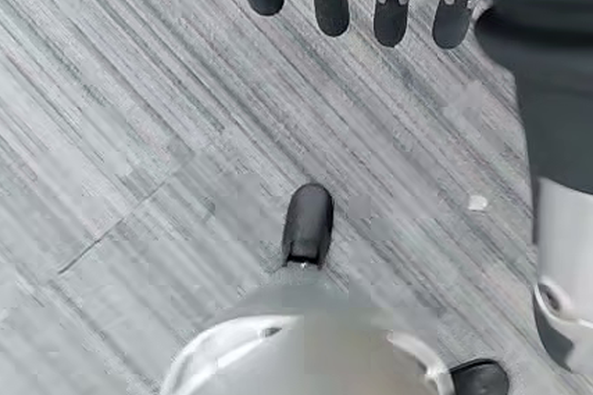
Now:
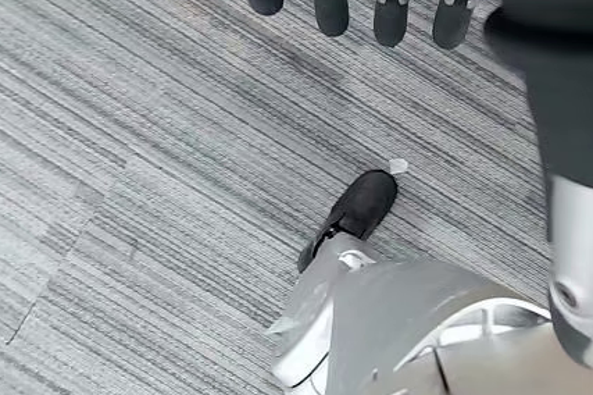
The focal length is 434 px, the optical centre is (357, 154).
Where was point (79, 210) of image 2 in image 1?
[167, 162]
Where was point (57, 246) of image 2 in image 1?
[136, 191]
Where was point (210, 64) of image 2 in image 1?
[327, 57]
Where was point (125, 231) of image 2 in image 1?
[205, 194]
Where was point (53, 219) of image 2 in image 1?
[139, 163]
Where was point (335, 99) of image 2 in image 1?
[436, 122]
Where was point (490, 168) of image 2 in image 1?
hidden
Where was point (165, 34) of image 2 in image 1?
[294, 17]
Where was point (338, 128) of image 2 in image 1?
[431, 150]
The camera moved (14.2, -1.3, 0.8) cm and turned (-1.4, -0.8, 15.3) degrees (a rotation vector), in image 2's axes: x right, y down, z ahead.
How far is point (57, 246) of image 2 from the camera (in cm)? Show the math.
Same point in image 1: (136, 191)
Lens distortion: small
Corrected for the turn = (136, 191) rotated by (1.4, 0.8, -15.3) degrees = (160, 236)
Disparity in x = 160 − 57 = 103 px
Pixels from centre = 160 − 357 = -197 px
Depth = (focal length × move right − pixels from centre × move ahead) / disparity = (434 × 14.2 − (-197) × 0.8) / 103 = (6162.8 − (-157.6)) / 103 = 6320.4 / 103 = 61.4 cm
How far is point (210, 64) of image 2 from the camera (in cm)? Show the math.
Same point in image 1: (327, 57)
Lens distortion: small
Corrected for the turn = (327, 57) rotated by (1.4, 0.8, -15.3) degrees = (307, 57)
Disparity in x = 307 − 210 = 97 px
Pixels from centre = 307 − 357 = -50 px
Depth = (focal length × move right − pixels from centre × move ahead) / disparity = (434 × 14.2 − (-50) × 0.8) / 97 = (6162.8 − (-40)) / 97 = 6202.8 / 97 = 63.9 cm
